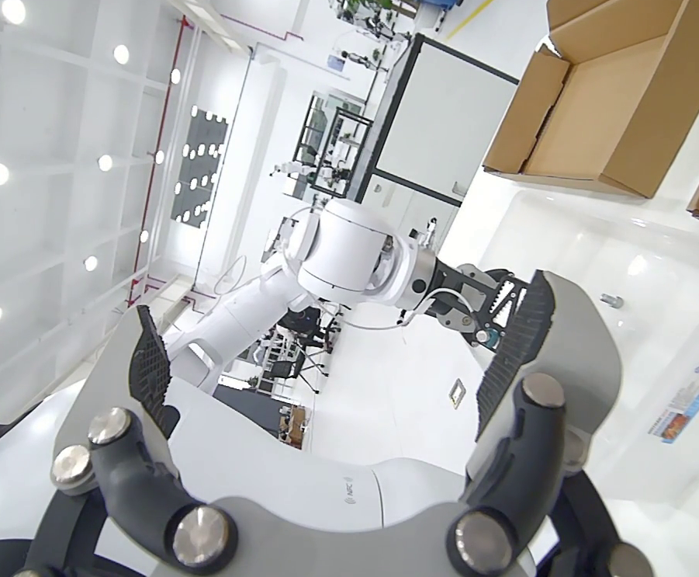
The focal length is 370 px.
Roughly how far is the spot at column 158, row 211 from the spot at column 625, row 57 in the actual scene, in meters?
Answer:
6.4 m.
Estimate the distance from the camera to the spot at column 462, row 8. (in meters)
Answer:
4.0 m.
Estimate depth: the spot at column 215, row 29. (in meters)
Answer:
4.8 m.
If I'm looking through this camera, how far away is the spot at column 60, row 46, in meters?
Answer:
3.4 m.
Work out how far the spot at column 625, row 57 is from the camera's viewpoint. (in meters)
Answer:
0.5 m.
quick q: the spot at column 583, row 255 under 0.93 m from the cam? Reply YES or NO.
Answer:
YES.
